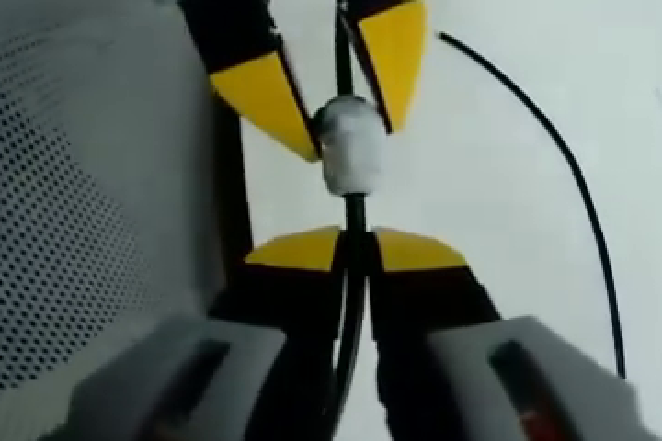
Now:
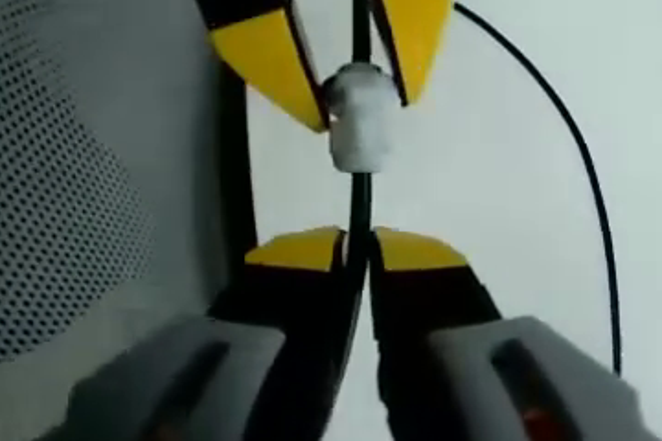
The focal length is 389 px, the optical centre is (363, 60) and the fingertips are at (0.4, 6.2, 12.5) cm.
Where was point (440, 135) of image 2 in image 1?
[427, 155]
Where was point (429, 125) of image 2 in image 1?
[416, 147]
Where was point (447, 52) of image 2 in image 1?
[428, 81]
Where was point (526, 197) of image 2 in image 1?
[516, 210]
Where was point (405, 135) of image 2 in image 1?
[394, 154]
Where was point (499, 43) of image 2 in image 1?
[482, 66]
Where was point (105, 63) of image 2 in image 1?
[104, 94]
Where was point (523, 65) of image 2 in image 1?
[506, 85]
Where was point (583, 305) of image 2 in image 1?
[580, 309]
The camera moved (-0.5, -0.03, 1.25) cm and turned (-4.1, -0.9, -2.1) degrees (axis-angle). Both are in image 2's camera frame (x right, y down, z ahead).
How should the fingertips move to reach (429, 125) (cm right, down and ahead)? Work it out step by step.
Same point in image 1: (416, 147)
Lens distortion: small
Corrected for the turn = (416, 147) rotated by (4.1, 0.9, 2.1) degrees = (419, 120)
Disparity in x = 419 − 429 = -10 px
Pixels from centre = 419 − 363 = 56 px
Depth = (focal length × move right − pixels from centre × move ahead) / disparity = (389 × (-0.5) − 56 × 1.25) / (-10) = (-194.5 − 70) / (-10) = -264.5 / (-10) = 26.4 cm
Right of the camera = (x − centre x) × depth / focal length = (429 − 363) × 26.4 / 389 = 4.5 cm
Down from the camera = (y − centre y) × depth / focal length = (125 − 60) × 26.4 / 389 = 4.4 cm
From the fingertips = (right, down, depth) − fingertips = (4.5, 4.4, 26.4) − (0.4, 6.2, 12.5) = (4.1, -1.8, 13.9) cm
If I closed now, would that point be between the fingertips? no
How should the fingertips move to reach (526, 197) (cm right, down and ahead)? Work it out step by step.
Same point in image 1: (516, 210)
Lens distortion: too large to triangulate
Depth by eye ≈ 26.6 cm
Right of the camera ≈ 12.5 cm
Down from the camera ≈ 10.5 cm
From the fingertips = (right, down, depth) − fingertips = (12.5, 10.5, 26.6) − (0.4, 6.2, 12.5) = (12.1, 4.3, 14.1) cm
If I closed now, would that point be between the fingertips? no
